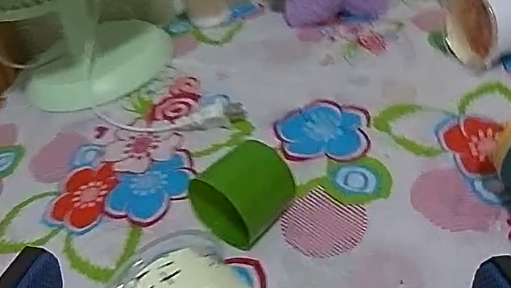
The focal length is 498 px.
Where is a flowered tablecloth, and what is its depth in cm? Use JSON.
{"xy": [340, 273], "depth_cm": 26.8}
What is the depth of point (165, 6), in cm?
60.6
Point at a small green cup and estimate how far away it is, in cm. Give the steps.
Position in the image: (243, 193)
Opposite edges: (217, 161), (272, 224)
Span in pixels = √((272 − 217)² + (224 − 161)²) = 84 px
True span ≈ 5.0 cm
Distance = focal length × true span ÷ span in pixels = 498 × 5.0 ÷ 84 = 29.6 cm
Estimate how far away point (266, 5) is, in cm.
60.1
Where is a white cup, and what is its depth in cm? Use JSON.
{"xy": [493, 23], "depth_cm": 38.1}
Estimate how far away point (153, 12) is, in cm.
60.7
